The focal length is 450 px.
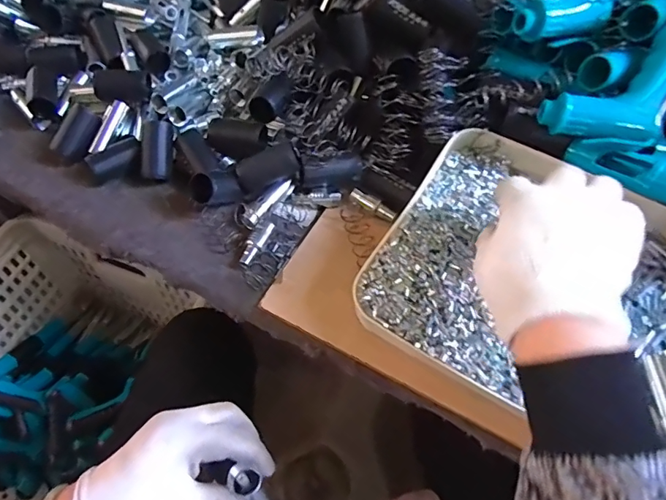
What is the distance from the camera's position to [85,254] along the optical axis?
32.45 inches

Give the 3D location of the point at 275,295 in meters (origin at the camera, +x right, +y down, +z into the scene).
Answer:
(-0.056, 0.044, 0.426)

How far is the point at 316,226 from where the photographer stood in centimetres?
47.3

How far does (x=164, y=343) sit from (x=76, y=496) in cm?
31.0

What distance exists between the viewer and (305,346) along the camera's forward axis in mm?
405

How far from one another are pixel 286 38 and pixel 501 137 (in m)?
0.250

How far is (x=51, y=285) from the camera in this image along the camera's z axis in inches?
36.84

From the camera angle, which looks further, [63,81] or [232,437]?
[63,81]

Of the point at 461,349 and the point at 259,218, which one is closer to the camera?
the point at 461,349

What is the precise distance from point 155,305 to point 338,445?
472mm

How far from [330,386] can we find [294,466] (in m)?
0.170

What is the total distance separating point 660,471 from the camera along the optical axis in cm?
23.7

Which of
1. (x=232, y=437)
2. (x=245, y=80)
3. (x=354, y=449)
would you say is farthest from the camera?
(x=354, y=449)

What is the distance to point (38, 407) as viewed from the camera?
755 mm

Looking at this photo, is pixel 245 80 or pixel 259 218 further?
pixel 245 80

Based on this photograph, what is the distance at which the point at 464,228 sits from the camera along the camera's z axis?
0.411 metres

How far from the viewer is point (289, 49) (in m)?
0.498

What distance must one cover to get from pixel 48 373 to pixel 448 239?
839 millimetres

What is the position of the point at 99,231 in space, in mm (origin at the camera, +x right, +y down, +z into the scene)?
(-253, -20, 461)

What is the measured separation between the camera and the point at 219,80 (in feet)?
1.864

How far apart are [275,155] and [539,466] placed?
334mm

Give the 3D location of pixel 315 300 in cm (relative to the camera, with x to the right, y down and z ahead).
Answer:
(-1.8, 4.8, 42.5)

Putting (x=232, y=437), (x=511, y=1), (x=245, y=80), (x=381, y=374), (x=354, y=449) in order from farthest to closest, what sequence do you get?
(x=354, y=449) > (x=245, y=80) > (x=511, y=1) > (x=381, y=374) > (x=232, y=437)
